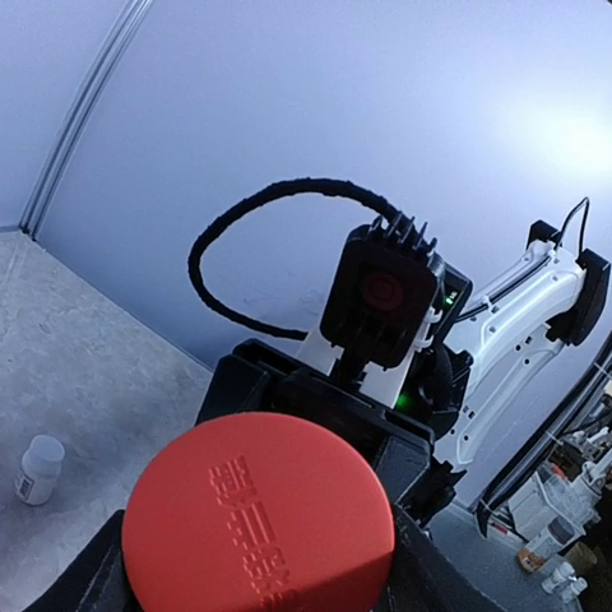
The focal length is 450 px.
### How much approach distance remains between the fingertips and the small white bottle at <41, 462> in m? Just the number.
0.164

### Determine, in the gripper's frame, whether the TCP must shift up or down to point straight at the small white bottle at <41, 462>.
down

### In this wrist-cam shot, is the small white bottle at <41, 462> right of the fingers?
No.

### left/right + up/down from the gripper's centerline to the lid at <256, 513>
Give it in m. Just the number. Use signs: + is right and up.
[0.000, 0.023]

